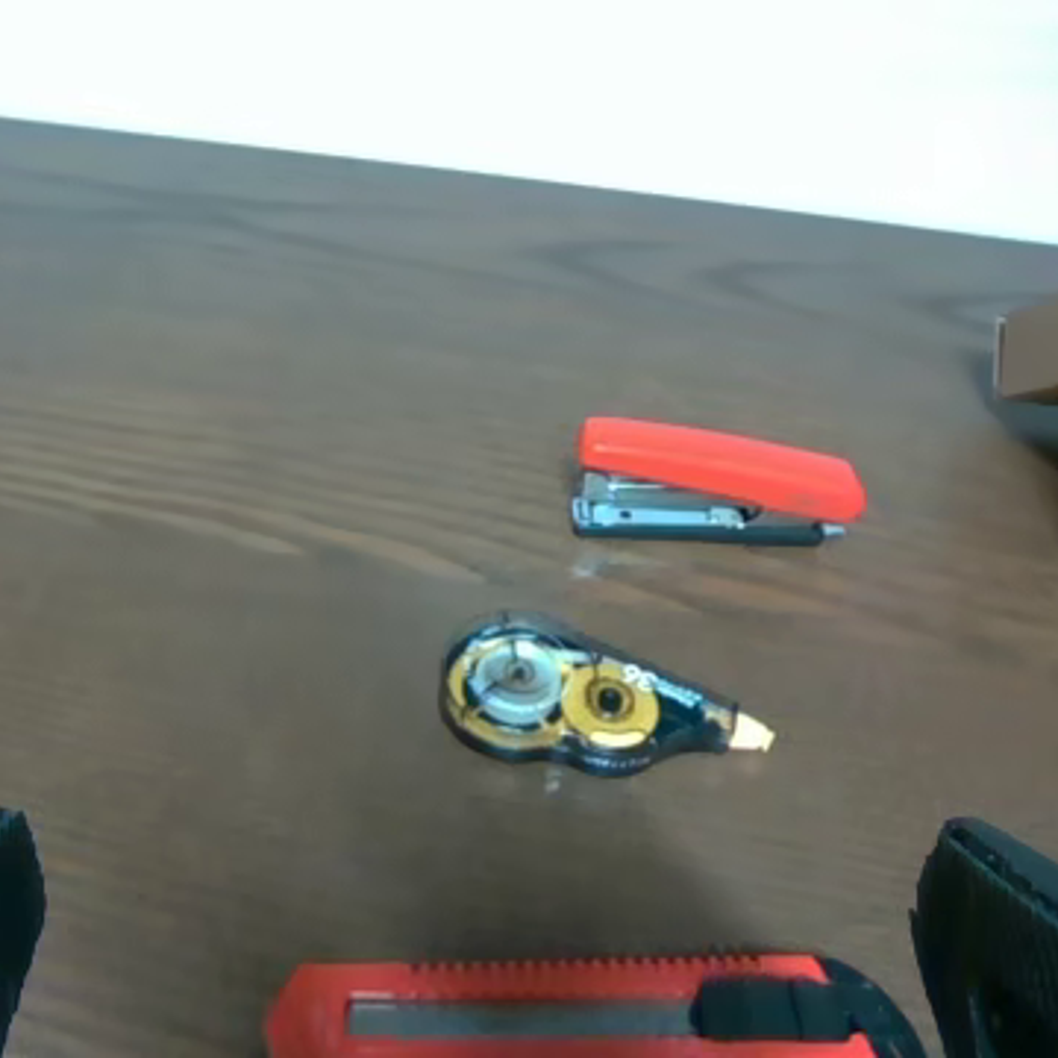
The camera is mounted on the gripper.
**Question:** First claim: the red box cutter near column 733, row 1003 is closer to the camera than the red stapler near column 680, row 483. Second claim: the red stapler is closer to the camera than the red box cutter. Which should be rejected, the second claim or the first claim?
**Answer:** the second claim

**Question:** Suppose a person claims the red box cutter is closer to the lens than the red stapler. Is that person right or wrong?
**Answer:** right

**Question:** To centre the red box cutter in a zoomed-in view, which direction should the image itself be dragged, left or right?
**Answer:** left

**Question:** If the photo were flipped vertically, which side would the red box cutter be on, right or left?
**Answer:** right

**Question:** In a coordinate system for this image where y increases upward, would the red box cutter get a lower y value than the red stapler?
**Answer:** yes

